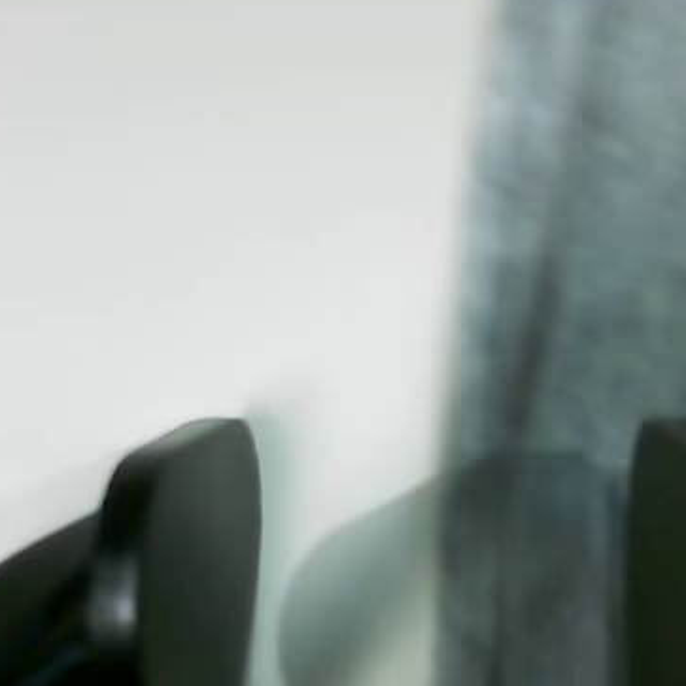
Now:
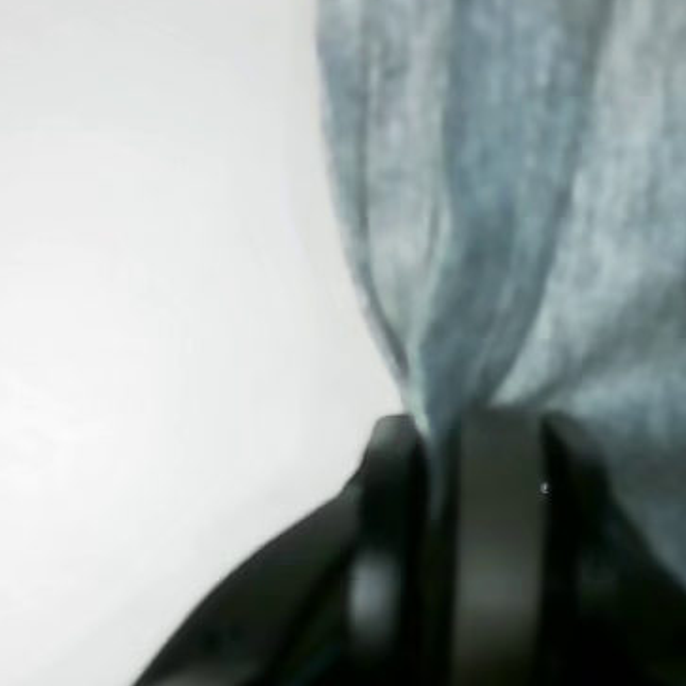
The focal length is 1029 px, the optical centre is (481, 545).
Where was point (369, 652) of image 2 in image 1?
on the gripper
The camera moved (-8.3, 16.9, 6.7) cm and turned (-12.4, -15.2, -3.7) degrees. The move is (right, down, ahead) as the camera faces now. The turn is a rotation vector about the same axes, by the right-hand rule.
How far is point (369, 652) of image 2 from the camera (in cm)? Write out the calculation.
In image 1: it moves with the camera, so can't triangulate
Estimated depth ≈ 9.2 cm
